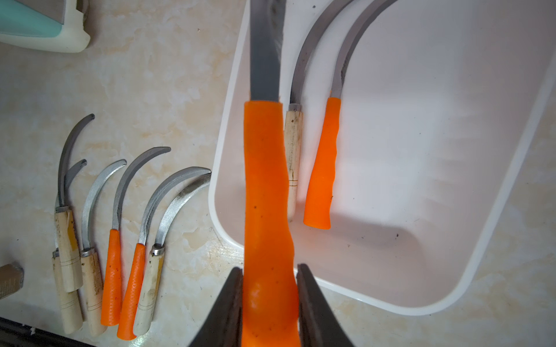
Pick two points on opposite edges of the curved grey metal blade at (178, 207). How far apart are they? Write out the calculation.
Physical span ≈ 12.9 cm
Opposite edges: (155, 239), (203, 174)
Span in the image = sqrt((203 - 155)^2 + (239 - 174)^2) = 81 px
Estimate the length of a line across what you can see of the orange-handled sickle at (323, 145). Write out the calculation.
Physical span ≈ 14.5 cm
Opposite edges: (316, 227), (328, 99)
Span in the image = sqrt((328 - 316)^2 + (227 - 99)^2) = 129 px
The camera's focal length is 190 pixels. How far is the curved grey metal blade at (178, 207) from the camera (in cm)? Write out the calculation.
Distance = focal length * physical span / span in the image = 190 * 12.9 / 81 = 30.3 cm
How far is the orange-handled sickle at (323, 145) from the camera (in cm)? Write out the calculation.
Distance = focal length * physical span / span in the image = 190 * 14.5 / 129 = 21.4 cm
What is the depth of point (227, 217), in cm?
22.0
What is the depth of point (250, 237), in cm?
7.9
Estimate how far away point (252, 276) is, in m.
0.08
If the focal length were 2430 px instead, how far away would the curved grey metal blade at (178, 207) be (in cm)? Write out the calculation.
Distance = focal length * physical span / span in the image = 2430 * 12.9 / 81 = 387.0 cm
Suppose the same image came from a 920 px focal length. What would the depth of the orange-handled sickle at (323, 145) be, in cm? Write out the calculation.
Distance = focal length * physical span / span in the image = 920 * 14.5 / 129 = 103.4 cm
